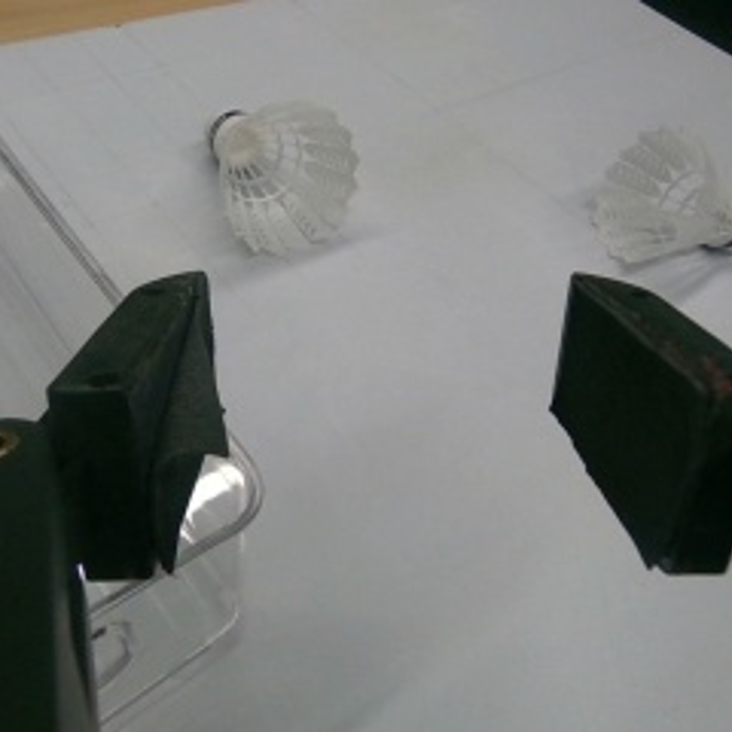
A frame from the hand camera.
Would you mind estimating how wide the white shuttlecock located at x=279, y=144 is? About 2.4 inches.
